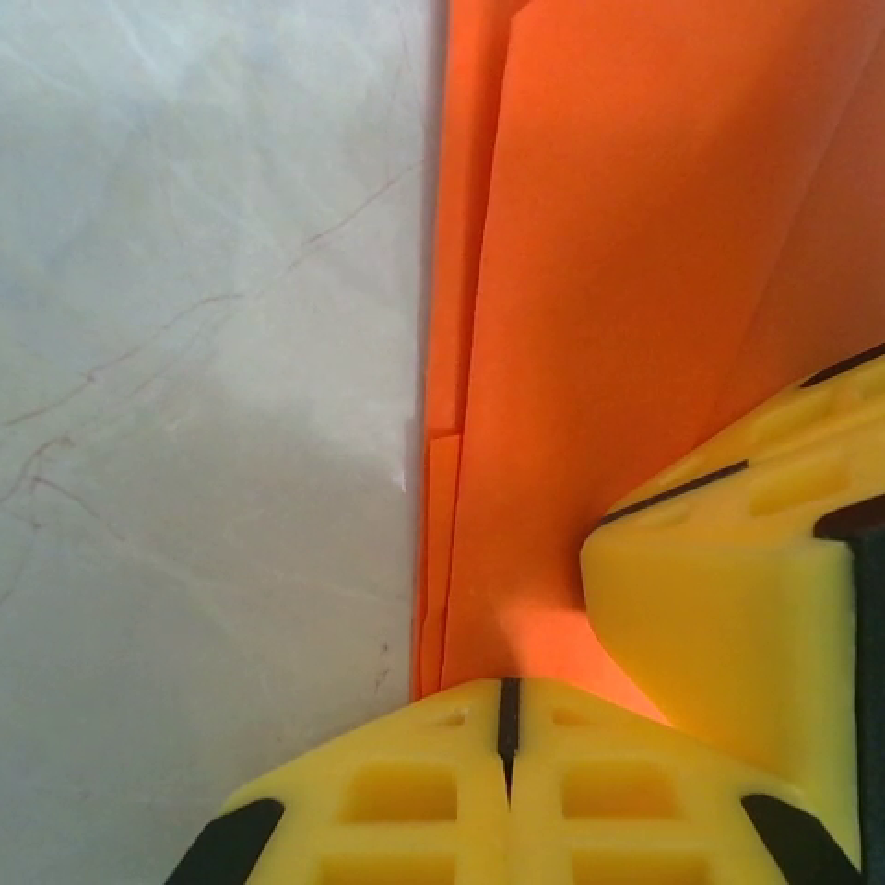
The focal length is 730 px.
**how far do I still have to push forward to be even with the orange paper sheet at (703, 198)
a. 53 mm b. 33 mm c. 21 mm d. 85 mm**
c.

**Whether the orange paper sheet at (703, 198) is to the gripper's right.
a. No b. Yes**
b.

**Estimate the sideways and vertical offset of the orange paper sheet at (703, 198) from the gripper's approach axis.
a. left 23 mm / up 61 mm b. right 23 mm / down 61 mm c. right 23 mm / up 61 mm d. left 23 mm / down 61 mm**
c.

